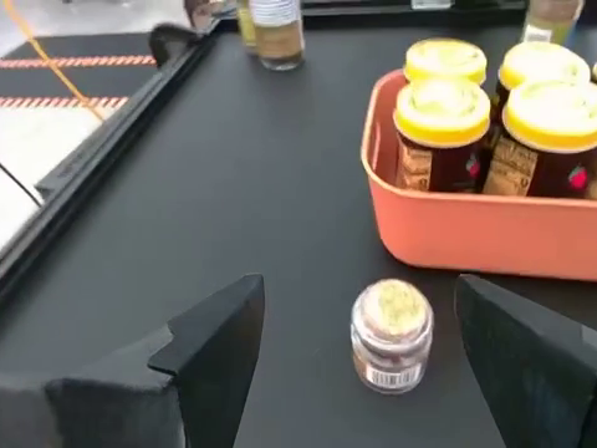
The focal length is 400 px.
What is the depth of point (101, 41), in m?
2.89
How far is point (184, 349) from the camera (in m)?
0.07
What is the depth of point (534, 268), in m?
0.24
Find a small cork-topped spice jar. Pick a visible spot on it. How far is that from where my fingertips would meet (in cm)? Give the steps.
Where the fingertips would meet: pixel (361, 298), depth ~ 11.0 cm
Small cork-topped spice jar: pixel (391, 311), depth ~ 19.1 cm
Ahead = object depth - fingertip depth = 19.1 - 11.0 = 8.1 cm
Right of the fingertips ~ 2.2 cm
Down from the fingertips ~ 2.0 cm
Distance = sqrt(ahead**2 + right**2 + down**2) = sqrt(8.1**2 + 2.2**2 + 2.0**2) = 8.6 cm
